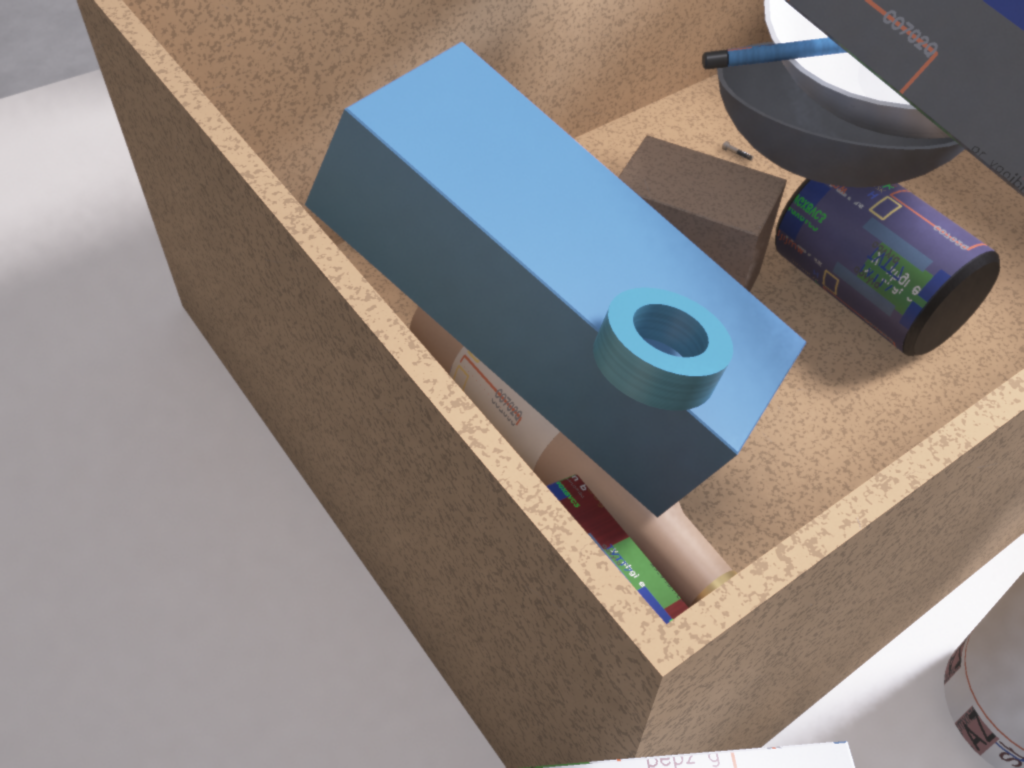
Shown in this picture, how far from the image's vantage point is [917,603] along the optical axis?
1.472 ft

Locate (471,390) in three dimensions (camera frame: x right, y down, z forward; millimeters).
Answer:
(-21, 3, 522)

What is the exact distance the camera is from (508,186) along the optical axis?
44.2cm

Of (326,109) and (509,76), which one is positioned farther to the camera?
(509,76)

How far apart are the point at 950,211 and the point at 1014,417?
42.8cm

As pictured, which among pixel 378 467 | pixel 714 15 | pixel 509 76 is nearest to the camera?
pixel 378 467

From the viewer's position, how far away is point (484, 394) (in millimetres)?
515

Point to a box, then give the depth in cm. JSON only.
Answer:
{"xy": [540, 265], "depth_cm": 42.4}

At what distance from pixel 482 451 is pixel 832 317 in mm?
394

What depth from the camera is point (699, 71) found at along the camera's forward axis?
756 millimetres

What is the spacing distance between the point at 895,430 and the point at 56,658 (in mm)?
450

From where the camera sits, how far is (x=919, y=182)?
0.696m

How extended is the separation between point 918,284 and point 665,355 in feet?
0.764

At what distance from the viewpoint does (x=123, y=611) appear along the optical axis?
48.7cm

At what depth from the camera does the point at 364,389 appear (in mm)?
350

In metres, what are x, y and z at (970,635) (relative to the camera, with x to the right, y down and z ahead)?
(0.207, 0.113, 0.452)

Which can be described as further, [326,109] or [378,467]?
[326,109]

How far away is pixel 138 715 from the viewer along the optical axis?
1.495ft
